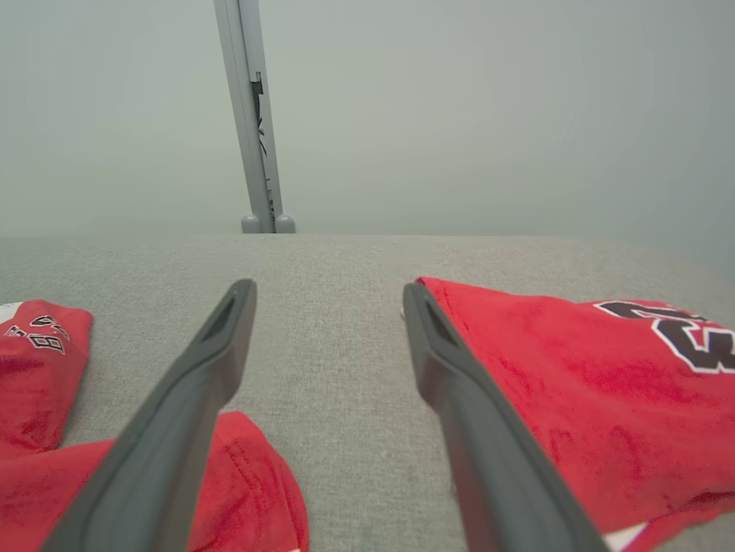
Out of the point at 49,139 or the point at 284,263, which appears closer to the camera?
the point at 284,263

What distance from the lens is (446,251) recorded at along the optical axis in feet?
1.31

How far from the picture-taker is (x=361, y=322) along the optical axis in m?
0.29

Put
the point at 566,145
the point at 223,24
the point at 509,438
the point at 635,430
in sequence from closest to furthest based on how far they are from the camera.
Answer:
the point at 509,438 < the point at 635,430 < the point at 223,24 < the point at 566,145

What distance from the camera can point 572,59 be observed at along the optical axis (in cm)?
56.3

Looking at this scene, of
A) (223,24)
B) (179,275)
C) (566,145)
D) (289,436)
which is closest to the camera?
(289,436)

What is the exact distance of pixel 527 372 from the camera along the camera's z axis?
20.8 centimetres

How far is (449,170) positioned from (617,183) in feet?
0.94

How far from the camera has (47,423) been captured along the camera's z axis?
0.19m

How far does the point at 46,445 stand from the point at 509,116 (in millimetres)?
685

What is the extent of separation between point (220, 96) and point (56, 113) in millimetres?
324

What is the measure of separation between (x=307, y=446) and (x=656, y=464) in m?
0.17

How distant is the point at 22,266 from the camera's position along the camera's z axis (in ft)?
1.21

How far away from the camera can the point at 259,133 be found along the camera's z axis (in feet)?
2.15

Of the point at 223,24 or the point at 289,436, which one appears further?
the point at 223,24

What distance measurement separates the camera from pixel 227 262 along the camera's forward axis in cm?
37.2

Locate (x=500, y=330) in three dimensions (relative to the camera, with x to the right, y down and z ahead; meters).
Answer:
(0.082, 0.034, 0.240)

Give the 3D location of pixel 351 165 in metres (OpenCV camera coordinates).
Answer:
(-0.030, -0.199, 0.671)

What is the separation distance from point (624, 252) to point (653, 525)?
11.93 inches

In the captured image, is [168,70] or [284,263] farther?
[168,70]

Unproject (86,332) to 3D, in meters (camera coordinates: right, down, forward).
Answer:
(-0.218, 0.044, 0.270)

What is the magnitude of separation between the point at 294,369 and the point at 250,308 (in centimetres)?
16.6

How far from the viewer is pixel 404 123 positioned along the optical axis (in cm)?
62.5
